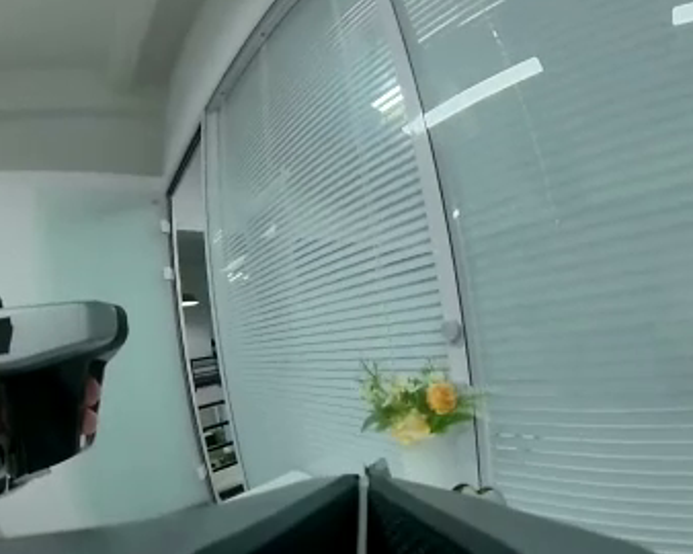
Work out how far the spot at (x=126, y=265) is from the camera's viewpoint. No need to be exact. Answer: 1.92 metres
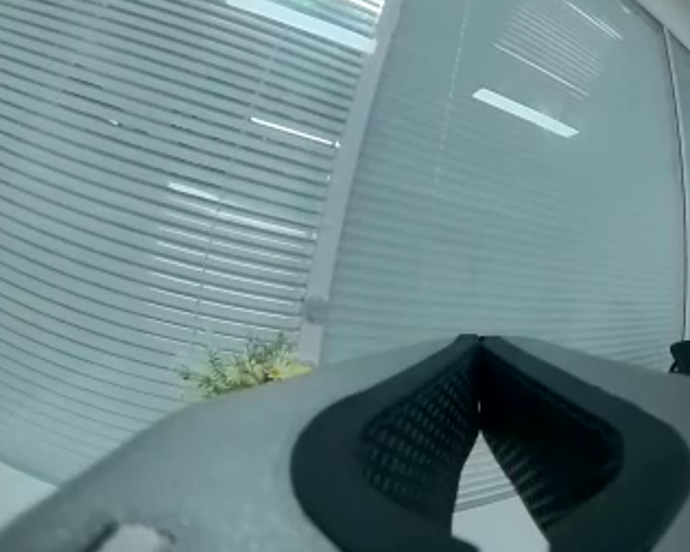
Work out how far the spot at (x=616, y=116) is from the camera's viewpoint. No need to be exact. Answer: 0.62 metres
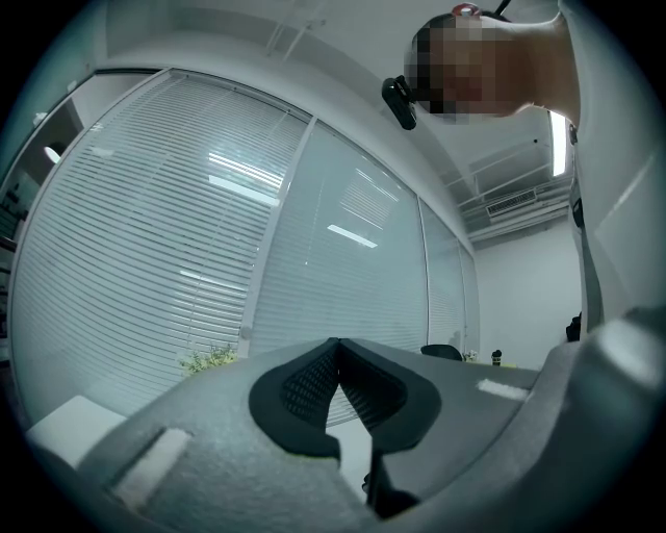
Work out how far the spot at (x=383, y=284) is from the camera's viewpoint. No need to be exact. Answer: 0.79 metres
